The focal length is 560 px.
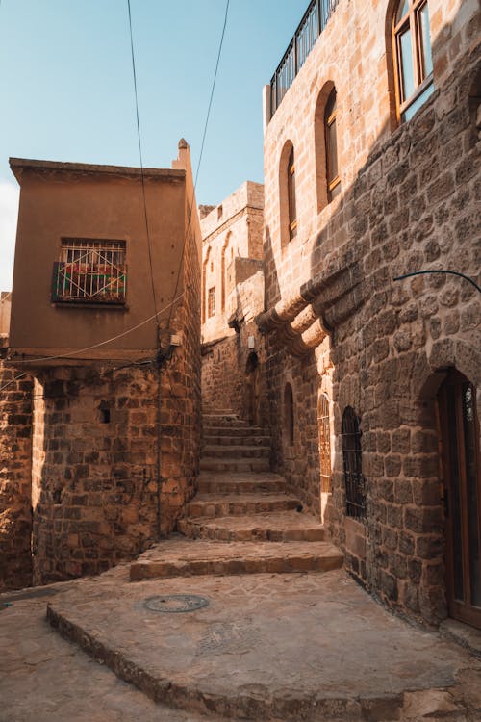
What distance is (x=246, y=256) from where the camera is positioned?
21.4 m

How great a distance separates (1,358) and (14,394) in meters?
0.81

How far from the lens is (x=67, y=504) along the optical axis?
820cm

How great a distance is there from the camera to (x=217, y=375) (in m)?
16.2

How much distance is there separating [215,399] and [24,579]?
7.49 meters

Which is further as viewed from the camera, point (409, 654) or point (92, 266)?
point (92, 266)

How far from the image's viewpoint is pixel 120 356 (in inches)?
330

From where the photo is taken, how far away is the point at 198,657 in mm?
4008

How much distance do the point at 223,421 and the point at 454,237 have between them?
30.0ft

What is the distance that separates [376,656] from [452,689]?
25.4 inches

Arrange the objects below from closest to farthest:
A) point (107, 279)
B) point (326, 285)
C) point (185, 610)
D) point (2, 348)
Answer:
point (185, 610) → point (326, 285) → point (107, 279) → point (2, 348)

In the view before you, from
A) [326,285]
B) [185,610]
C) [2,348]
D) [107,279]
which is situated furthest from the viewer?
[2,348]

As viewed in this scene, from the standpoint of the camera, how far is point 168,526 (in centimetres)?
815

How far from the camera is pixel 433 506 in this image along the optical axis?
4555 millimetres

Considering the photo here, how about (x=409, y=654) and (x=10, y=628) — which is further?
(x=10, y=628)

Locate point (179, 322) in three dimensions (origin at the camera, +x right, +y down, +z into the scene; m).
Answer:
(-0.95, -0.59, 8.63)

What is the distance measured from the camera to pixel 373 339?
5488 mm

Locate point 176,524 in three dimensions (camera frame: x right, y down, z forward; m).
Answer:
(-0.95, 2.41, 8.22)

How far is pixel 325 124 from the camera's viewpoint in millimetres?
7637

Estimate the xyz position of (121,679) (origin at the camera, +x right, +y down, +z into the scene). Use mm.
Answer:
(-855, 2288, 3998)

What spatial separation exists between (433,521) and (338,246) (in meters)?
3.48

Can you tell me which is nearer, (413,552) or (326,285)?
(413,552)

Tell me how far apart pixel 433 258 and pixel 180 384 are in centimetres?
509
